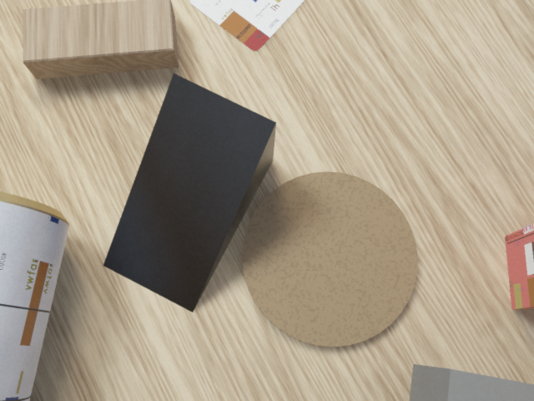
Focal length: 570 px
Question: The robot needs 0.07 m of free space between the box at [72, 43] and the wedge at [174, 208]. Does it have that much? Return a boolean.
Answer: False

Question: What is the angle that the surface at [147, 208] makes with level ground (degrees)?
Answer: 31

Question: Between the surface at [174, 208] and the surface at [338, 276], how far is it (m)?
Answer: 0.09

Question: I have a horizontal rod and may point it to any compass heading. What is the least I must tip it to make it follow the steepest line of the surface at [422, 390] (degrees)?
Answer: 90

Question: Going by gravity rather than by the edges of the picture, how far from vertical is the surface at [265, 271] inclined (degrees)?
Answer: 90

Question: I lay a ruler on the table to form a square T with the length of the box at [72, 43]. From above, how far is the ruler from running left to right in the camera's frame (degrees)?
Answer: 80

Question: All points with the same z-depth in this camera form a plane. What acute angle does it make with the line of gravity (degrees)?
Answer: 76

